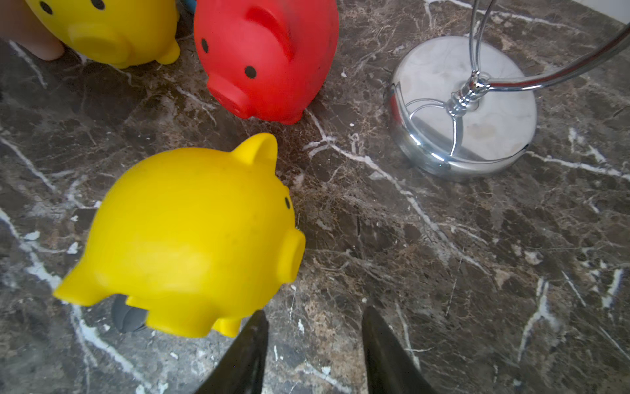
Operator: Distance from the end of the fingers to the yellow piggy bank at (x=195, y=245), please.
A: 9.2 cm
B: 6.1 cm
Robot: B: 6.1 cm
Operator: Quick check: fingertips to the red piggy bank at (x=265, y=44), along the approach axis, how far?
A: 9.9 cm
B: 4.9 cm
C: 3.5 cm
D: 7.0 cm
Robot: A: 9.9 cm
Operator: to get to the chrome stand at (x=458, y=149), which way does the gripper go and how far on each axis
A: left by 13.0 cm, down by 3.3 cm, forward by 13.5 cm
B: right by 13.0 cm, up by 3.3 cm, forward by 13.5 cm
C: right by 13.0 cm, down by 3.3 cm, forward by 13.5 cm
D: left by 13.0 cm, up by 3.3 cm, forward by 13.5 cm
Robot: B: right by 13.0 cm, up by 3.3 cm, forward by 13.5 cm
Operator: How far to the side of the end effector does the red piggy bank at (x=265, y=44) lie?
A: right by 3.1 cm
B: left by 3.1 cm
Robot: B: left by 3.1 cm
